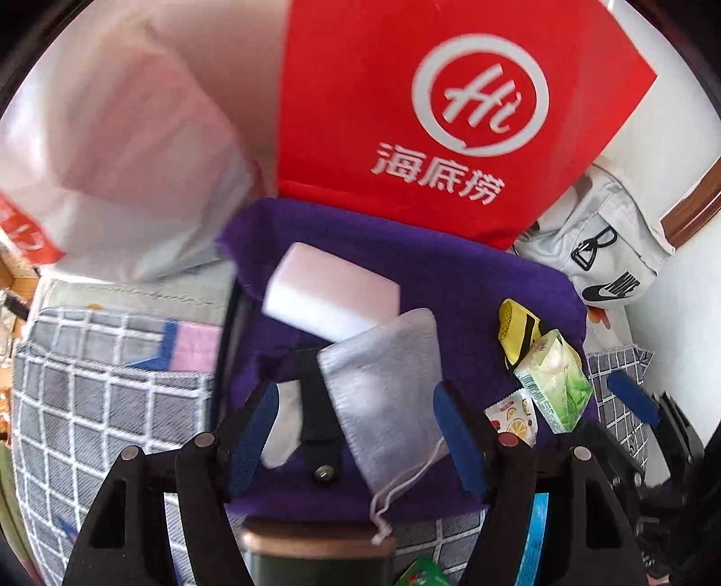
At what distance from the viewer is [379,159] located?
0.531 feet

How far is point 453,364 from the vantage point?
0.210 metres

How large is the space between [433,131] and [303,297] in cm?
12.9

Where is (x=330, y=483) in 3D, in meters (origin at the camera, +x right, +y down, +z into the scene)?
(-0.017, 0.111, 0.155)

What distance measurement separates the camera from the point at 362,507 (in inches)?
5.45

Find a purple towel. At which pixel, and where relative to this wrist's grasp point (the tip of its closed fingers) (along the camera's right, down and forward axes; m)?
(450, 280), offset (0.085, -0.064, 0.106)

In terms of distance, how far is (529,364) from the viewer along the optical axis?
0.594 ft

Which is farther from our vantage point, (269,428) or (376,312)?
(376,312)

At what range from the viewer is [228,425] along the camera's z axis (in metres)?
0.080

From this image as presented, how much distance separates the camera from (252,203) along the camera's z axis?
0.597 ft

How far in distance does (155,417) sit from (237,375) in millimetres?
76

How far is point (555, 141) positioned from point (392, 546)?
0.263m

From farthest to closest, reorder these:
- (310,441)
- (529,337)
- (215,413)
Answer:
(529,337) > (310,441) > (215,413)

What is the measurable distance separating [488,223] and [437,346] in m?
0.122

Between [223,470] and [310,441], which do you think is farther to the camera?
[310,441]

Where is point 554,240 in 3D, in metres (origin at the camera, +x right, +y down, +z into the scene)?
(0.219, -0.081, 0.240)

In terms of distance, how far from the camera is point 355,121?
0.136 meters

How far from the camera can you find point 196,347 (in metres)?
0.174

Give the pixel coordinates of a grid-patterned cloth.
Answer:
(104,405)
